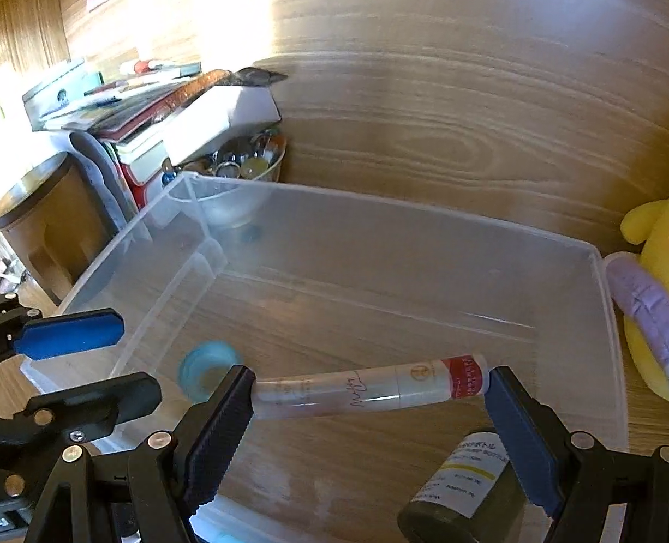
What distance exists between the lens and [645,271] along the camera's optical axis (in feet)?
0.408

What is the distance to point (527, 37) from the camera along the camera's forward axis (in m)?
0.153

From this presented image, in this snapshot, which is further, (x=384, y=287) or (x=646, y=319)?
(x=384, y=287)

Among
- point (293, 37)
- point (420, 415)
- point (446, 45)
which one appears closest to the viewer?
point (420, 415)

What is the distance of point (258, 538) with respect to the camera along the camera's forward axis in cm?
7.1

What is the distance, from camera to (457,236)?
16.4 centimetres

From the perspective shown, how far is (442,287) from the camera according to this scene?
0.192 m

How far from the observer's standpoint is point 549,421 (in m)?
0.069

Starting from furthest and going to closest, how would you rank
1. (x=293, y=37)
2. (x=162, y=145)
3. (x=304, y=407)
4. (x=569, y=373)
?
(x=162, y=145) > (x=293, y=37) > (x=569, y=373) > (x=304, y=407)

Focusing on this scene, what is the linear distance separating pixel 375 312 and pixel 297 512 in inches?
5.07

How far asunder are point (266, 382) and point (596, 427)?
12.7 centimetres

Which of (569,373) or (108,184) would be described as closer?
(569,373)

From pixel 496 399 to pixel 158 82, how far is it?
1.011 feet

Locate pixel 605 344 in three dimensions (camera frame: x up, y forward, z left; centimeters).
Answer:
(-2.9, 10.3, -11.1)

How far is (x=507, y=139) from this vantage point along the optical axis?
0.211m

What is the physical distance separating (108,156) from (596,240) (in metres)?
0.417

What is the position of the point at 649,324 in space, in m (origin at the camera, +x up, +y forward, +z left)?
(-0.024, 0.108, -0.150)

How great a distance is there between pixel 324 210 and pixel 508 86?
15.4cm

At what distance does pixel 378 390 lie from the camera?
0.348ft

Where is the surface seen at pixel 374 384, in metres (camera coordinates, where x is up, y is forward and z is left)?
(-0.037, 0.107, -0.013)

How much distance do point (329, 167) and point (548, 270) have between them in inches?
7.98

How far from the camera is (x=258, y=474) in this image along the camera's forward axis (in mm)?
148

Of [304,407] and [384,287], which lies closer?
[304,407]
